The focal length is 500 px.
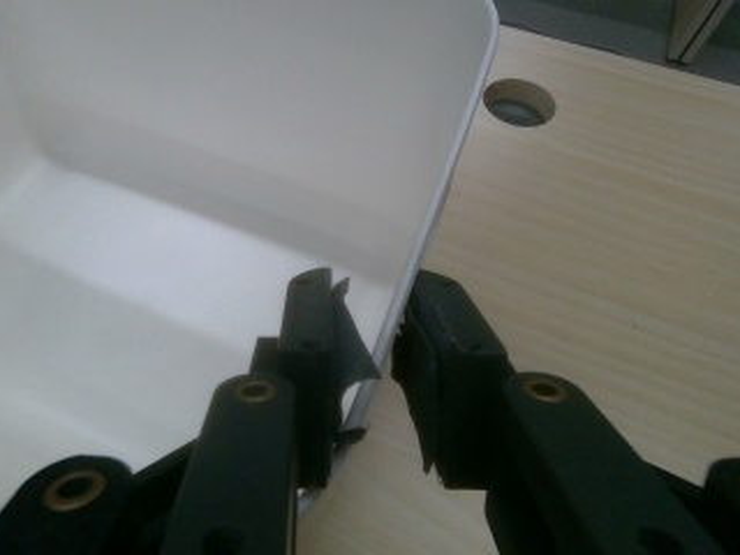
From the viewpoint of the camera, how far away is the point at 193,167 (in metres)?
0.272

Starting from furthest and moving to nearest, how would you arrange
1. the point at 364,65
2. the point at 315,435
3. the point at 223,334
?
the point at 223,334 > the point at 364,65 > the point at 315,435

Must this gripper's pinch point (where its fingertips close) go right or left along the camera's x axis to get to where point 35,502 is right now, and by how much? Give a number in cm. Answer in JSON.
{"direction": "left", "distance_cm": 3.4}

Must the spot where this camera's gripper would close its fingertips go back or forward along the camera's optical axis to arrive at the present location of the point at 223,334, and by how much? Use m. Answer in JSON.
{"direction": "forward", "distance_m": 0.128}

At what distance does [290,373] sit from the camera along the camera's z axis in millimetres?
75

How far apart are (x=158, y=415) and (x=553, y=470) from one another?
202 mm

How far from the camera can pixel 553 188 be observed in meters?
0.317

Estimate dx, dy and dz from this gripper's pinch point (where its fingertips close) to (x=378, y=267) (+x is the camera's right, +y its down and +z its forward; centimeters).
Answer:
(0.5, -1.2, 15.0)

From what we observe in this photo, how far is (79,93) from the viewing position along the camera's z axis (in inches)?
10.14

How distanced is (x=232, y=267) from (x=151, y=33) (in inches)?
4.66

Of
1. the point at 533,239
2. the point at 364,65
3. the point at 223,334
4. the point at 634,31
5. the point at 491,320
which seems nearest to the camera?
the point at 364,65

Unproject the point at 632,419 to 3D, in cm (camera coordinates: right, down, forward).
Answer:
(12.1, 6.6, 24.5)

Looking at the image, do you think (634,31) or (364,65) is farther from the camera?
(634,31)

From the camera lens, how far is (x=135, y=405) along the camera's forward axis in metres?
0.219

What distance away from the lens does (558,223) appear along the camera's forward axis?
0.303 meters

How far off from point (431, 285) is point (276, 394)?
4.0 centimetres

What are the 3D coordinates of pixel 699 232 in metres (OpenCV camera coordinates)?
(0.189, -0.026, 0.307)

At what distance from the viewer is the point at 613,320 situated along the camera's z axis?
0.272 metres

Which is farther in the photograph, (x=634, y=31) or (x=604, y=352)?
(x=634, y=31)

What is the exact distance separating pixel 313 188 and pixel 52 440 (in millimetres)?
169

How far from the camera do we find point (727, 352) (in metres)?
0.268

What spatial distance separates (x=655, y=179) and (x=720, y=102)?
0.317ft

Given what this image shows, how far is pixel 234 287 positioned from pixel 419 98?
0.130 meters

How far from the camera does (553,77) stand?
373 mm

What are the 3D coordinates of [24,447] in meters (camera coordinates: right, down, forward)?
(-0.152, 0.075, 0.207)

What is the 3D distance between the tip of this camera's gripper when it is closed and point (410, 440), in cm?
13.5

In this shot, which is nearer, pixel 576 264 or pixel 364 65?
pixel 364 65
